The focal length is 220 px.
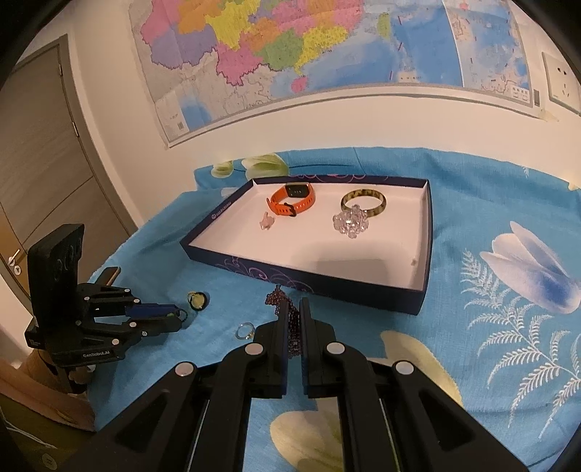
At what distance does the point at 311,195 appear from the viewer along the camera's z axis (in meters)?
0.308

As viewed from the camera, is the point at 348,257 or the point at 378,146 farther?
the point at 378,146

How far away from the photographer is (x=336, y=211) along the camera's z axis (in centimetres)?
29.0

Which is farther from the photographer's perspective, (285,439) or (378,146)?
(378,146)

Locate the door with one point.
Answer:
(47,153)

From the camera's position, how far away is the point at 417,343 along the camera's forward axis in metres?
0.136

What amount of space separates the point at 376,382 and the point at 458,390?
0.101 meters

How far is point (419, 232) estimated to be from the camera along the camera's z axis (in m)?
0.220

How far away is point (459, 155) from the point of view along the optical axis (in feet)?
0.836

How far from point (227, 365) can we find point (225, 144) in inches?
21.28

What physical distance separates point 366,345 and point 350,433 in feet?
0.386

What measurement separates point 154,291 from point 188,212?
22.2 cm

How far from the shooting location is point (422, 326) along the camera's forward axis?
0.145 metres

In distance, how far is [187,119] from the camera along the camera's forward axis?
1.585 ft

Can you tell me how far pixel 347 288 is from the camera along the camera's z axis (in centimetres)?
16.9

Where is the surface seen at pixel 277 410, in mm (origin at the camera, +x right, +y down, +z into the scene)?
(-10, 112, 128)

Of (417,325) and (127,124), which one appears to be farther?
(127,124)

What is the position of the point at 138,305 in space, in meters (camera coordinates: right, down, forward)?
(-0.159, 0.056, 0.185)
